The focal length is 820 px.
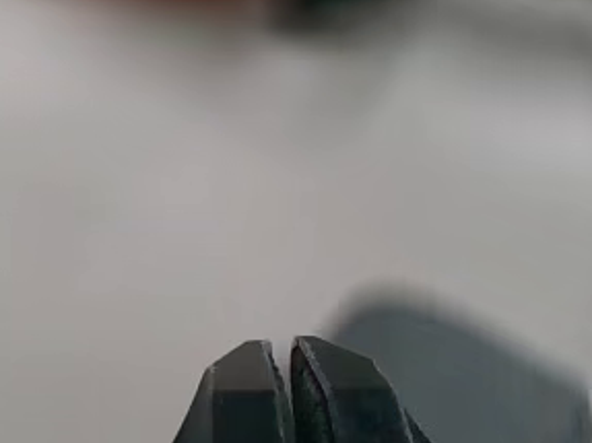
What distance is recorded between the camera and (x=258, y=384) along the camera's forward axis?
0.078 metres

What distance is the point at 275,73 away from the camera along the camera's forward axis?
0.281m

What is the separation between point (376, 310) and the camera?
0.656ft

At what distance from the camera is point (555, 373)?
194mm

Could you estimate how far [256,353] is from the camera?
87 mm
